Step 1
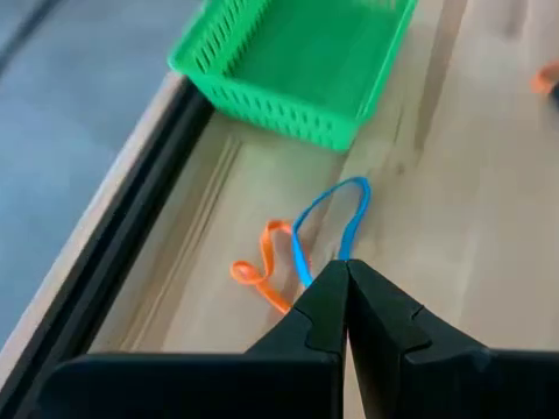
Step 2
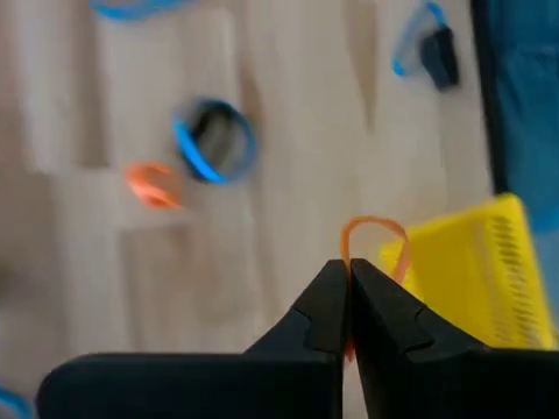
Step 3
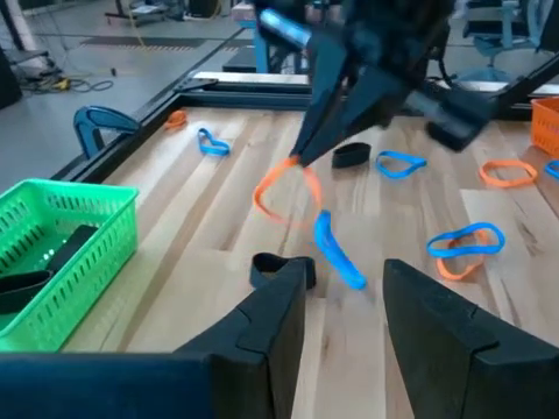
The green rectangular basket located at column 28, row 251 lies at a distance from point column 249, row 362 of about 370 mm.
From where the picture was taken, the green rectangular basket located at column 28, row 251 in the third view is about 350 mm away.
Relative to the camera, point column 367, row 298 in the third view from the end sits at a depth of 78 mm.
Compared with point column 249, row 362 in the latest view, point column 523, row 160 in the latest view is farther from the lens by 400 mm.
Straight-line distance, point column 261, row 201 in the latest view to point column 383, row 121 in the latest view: 183 mm.
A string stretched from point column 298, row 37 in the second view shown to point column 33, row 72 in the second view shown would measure 178 mm.
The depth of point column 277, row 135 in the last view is 536 mm.
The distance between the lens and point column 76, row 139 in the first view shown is 1291 mm.
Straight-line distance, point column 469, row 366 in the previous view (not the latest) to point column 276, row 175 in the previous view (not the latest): 247 mm.
